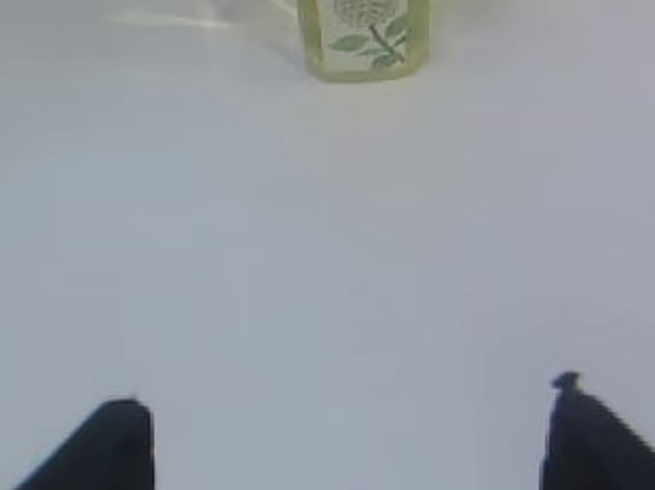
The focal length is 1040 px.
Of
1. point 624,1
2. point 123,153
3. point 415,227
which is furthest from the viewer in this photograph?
point 624,1

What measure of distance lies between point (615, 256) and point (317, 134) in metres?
0.14

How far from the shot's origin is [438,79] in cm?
48.2

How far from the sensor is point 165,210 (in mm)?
448

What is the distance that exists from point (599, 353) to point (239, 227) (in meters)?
0.15

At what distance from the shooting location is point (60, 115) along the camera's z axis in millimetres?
485

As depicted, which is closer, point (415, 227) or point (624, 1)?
point (415, 227)

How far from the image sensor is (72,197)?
1.494 ft

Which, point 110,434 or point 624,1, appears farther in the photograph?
point 624,1

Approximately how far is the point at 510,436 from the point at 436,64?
0.628 feet

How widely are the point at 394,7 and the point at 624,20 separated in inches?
4.90

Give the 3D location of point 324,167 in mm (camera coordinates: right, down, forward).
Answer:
(-1, -34, 455)

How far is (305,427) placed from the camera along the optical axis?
0.38m

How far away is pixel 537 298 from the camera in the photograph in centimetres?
40.8

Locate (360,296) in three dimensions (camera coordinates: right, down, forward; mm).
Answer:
(13, 21, 414)

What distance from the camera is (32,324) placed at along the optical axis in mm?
418

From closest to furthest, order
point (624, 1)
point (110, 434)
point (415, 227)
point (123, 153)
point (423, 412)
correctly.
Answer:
1. point (110, 434)
2. point (423, 412)
3. point (415, 227)
4. point (123, 153)
5. point (624, 1)

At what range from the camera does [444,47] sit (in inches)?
19.49

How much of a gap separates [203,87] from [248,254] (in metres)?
0.10

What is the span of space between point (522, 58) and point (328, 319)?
0.552ft

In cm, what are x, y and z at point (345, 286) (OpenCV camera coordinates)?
(0.7, 1.7, 41.8)

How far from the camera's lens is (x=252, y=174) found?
0.46 m

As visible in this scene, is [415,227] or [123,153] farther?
[123,153]
